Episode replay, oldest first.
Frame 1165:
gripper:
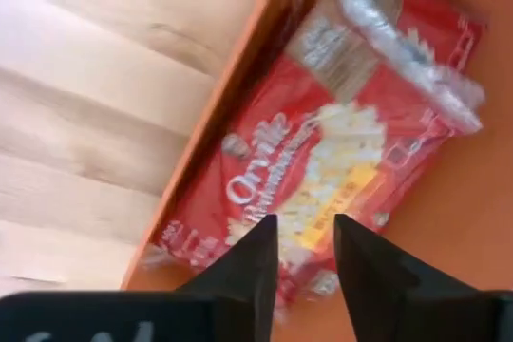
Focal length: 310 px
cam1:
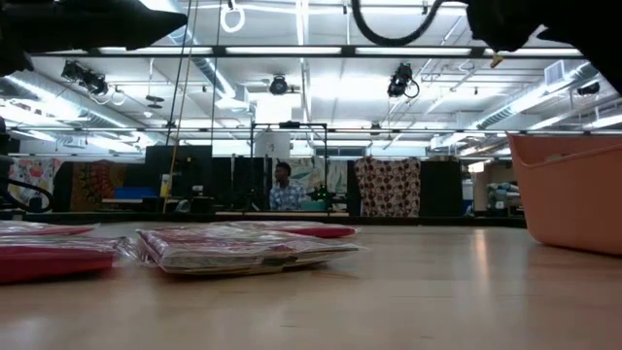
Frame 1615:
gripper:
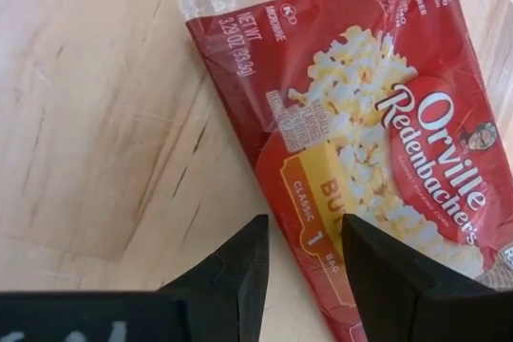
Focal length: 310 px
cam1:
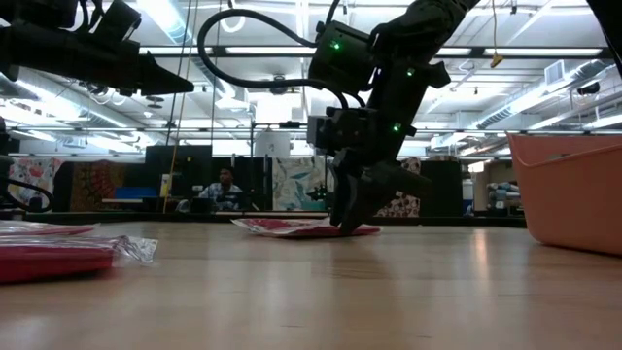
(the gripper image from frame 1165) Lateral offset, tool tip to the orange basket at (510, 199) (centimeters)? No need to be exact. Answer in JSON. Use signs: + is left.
{"left_cm": -12}
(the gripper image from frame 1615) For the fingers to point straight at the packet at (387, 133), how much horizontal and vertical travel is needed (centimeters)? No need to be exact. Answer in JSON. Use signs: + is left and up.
{"left_cm": -3, "up_cm": 3}
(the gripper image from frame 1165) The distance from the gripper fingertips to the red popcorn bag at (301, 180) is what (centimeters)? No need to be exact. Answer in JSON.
{"answer_cm": 5}
